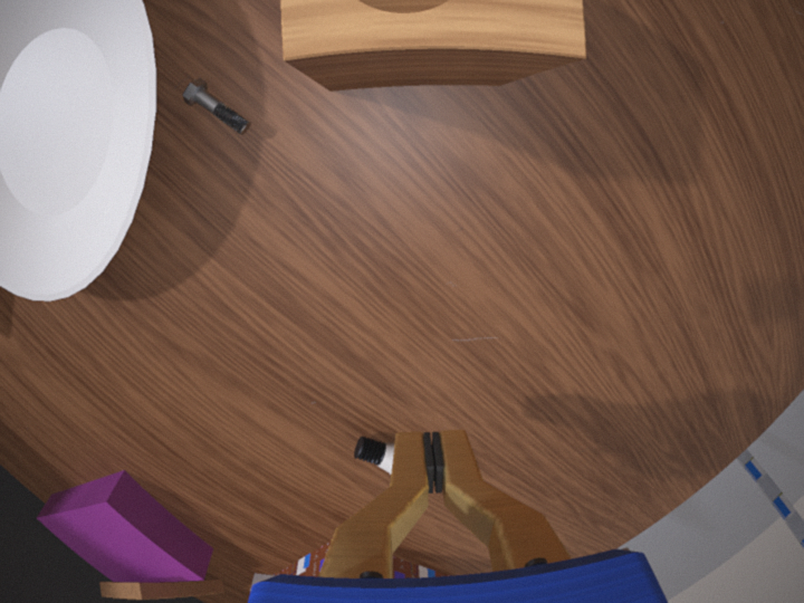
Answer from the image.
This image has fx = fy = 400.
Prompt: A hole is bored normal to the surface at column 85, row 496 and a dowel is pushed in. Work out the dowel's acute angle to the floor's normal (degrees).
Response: 90

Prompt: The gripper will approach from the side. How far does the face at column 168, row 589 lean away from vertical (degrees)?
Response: 0

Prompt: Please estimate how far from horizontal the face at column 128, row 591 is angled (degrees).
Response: 56

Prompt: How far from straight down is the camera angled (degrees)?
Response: 24

